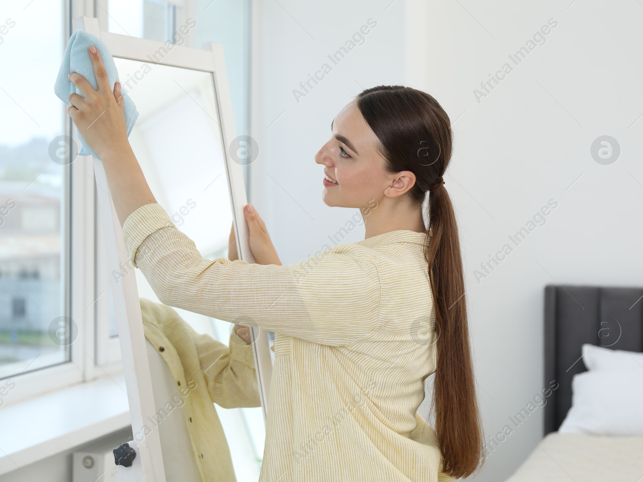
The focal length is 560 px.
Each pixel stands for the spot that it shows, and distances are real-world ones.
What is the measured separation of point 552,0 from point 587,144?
2.23 feet

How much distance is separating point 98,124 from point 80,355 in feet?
3.59

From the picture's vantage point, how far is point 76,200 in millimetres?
1826

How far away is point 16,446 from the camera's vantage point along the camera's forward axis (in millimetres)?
1413

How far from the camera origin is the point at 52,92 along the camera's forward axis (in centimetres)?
179

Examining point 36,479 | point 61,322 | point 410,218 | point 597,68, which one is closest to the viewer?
point 410,218

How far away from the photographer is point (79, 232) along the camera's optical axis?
6.01 ft

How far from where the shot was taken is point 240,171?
56.1 inches

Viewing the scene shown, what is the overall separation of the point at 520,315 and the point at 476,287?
24cm

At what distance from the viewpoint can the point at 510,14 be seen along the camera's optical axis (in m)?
2.61

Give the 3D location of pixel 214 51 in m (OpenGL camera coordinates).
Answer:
(-0.26, 0.46, -1.37)

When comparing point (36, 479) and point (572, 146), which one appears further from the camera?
point (572, 146)

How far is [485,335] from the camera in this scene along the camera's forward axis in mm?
2679

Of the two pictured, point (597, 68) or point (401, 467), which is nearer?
point (401, 467)

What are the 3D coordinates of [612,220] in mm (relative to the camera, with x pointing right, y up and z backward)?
(1314, 92, -2514)

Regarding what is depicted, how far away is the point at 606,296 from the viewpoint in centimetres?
247

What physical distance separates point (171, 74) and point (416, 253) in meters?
0.69

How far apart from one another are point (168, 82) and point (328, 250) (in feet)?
1.78

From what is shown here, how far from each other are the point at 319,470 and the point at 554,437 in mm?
1561

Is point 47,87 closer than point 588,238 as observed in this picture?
Yes

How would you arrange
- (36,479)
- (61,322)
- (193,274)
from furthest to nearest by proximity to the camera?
(61,322) > (36,479) > (193,274)

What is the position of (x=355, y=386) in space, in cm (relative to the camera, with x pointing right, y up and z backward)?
(6, -28, -107)

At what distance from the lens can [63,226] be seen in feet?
5.98
